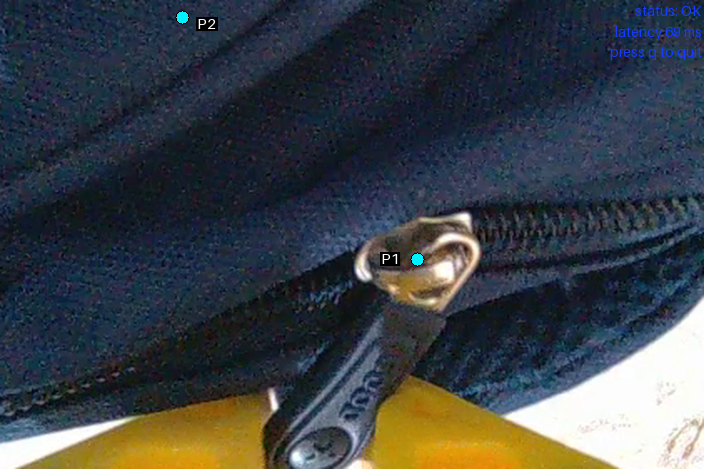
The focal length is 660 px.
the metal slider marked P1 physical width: 0.5 inches
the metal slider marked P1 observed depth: 3.1 inches
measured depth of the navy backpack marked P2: 2.7 inches
